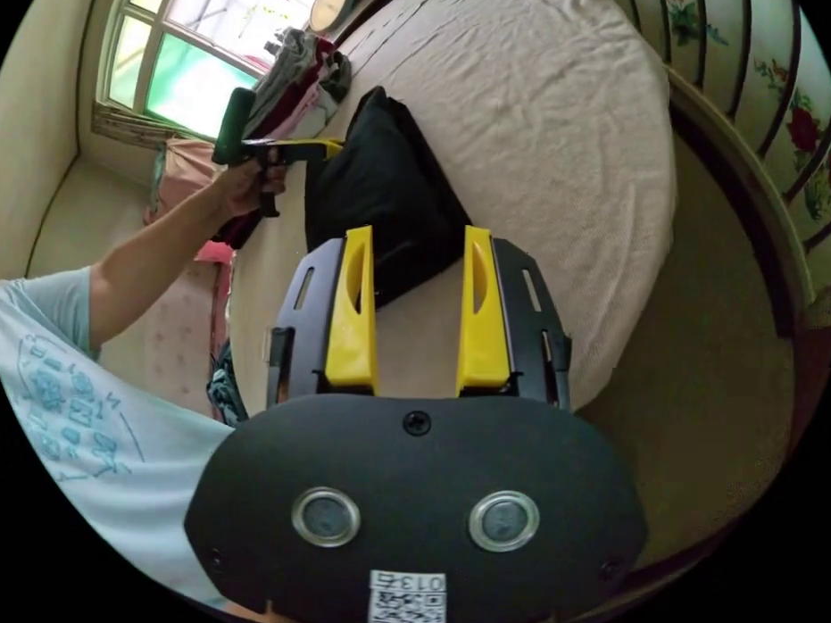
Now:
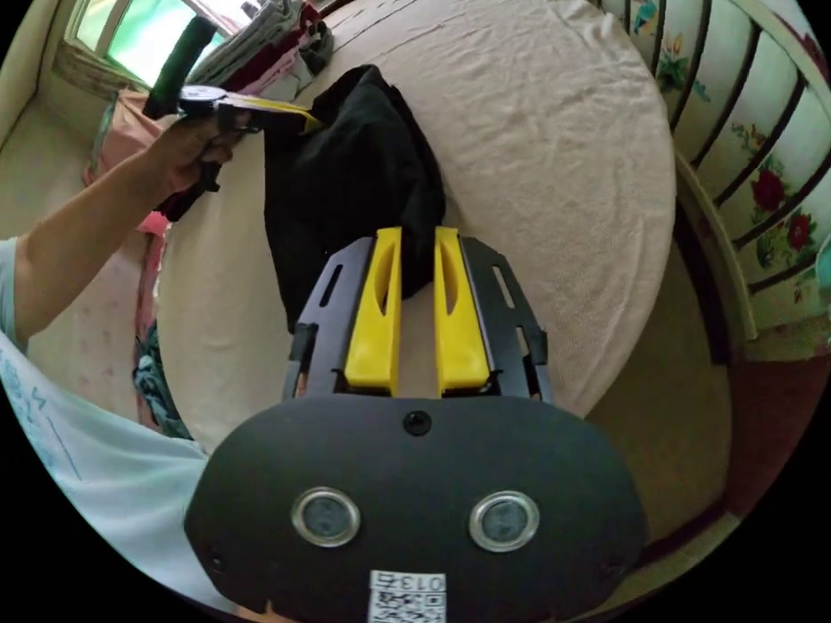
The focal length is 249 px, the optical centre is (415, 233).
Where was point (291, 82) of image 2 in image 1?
[319, 113]
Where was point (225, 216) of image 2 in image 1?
[280, 239]
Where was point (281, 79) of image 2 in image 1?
[310, 112]
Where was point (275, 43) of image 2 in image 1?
[297, 81]
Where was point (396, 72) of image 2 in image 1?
[403, 88]
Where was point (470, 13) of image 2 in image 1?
[460, 15]
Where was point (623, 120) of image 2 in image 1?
[607, 86]
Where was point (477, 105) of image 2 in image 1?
[469, 105]
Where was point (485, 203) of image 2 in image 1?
[478, 195]
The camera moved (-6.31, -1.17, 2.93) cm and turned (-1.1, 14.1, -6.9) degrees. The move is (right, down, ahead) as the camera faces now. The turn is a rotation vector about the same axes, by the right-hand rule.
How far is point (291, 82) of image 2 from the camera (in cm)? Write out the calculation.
In image 1: (319, 113)
Lens distortion: too large to triangulate
Estimated depth ≈ 54.6 cm
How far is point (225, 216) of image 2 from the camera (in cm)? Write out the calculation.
In image 1: (280, 239)
Lens distortion: too large to triangulate
Estimated depth ≈ 52.4 cm
